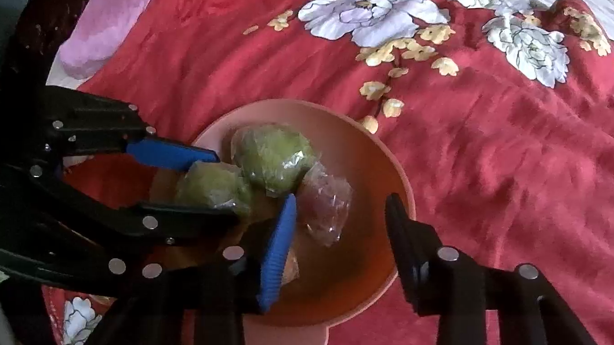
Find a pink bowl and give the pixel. (388, 160)
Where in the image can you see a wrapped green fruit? (275, 160)
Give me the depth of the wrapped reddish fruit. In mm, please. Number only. 137
